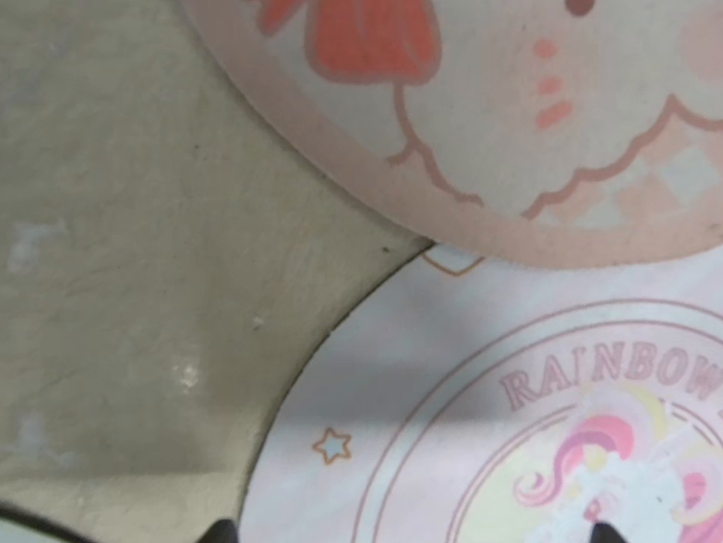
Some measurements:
I'm trying to figure out if the pink Rainbow Horse coaster at [570, 452] or the red bow at [372, 5] is closer to the camera. Which?
=> the red bow
I'm trying to figure out if the point at [722, 34] or the point at [476, 466] is closer to the camera. Which?
=> the point at [722, 34]
I'm checking: the point at [217, 168] further than 50 millimetres from the camera?
=> yes
Taking depth into account, what's the distance between the red bow at [372, 5] and the pink Rainbow Horse coaster at [570, 452], in mm? A rough figure will do.
=> 103 millimetres
How far does the camera sit from the point at [351, 340], in mm? A rough figure will do.
=> 107 millimetres
How far away from the viewer does the point at [428, 234] sit, in mm? A rough figure will do.
=> 100 millimetres
